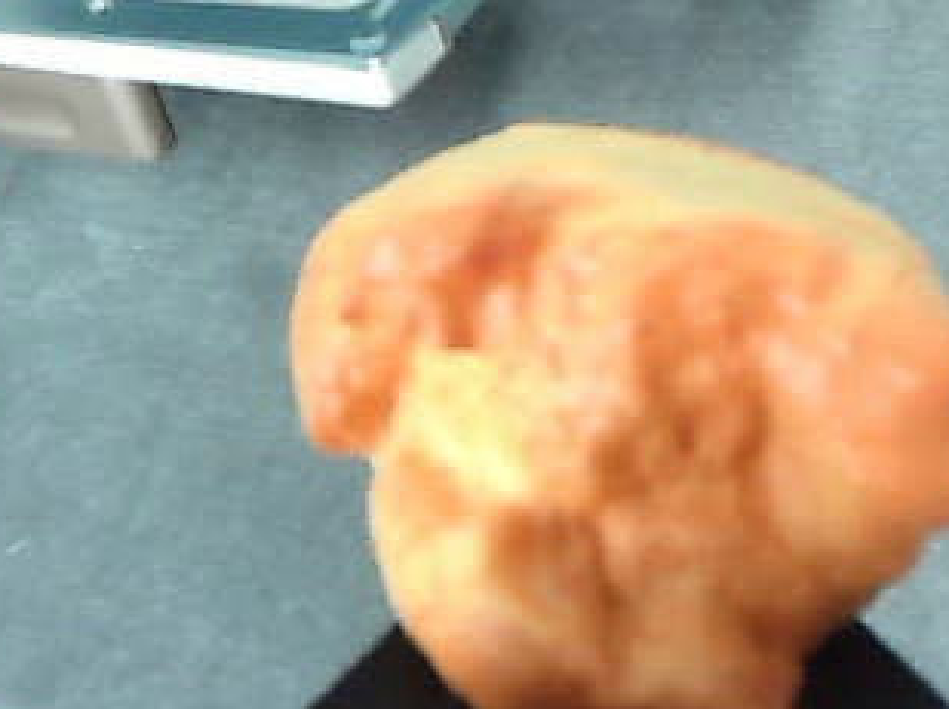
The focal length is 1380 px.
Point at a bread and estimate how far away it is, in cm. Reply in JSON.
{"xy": [643, 431], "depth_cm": 8.4}
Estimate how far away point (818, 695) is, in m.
0.090
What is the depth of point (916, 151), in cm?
33.1
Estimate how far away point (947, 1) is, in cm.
33.9
